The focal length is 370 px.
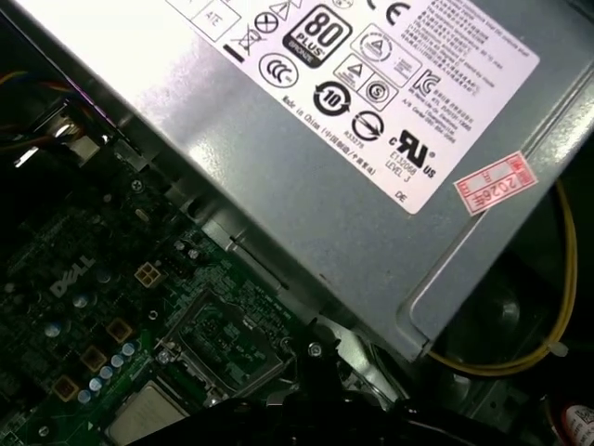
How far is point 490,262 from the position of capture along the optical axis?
65 millimetres

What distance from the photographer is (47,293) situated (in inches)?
7.56

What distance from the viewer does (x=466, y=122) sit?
68 millimetres

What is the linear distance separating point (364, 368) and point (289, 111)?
0.574 feet

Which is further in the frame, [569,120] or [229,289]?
[229,289]

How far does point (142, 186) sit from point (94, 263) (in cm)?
4.9

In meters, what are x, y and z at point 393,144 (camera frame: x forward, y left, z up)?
(0.067, -0.018, 0.015)

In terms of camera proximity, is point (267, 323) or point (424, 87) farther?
point (267, 323)

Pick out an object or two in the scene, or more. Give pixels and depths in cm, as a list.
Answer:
- pale square (148, 415): 18.0 cm
- grey power supply (324, 140): 6.6 cm

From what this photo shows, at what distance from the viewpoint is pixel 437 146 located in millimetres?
67

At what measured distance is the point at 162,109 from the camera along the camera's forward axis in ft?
0.215

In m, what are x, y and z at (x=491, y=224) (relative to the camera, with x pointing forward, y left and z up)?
(0.066, -0.035, 0.001)

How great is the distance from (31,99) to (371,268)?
0.545ft

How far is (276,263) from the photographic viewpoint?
209 millimetres

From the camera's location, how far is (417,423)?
9.1 cm

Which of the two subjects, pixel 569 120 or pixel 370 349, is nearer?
pixel 569 120

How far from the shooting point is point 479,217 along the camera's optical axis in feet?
0.215

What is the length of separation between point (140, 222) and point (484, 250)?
0.181 metres
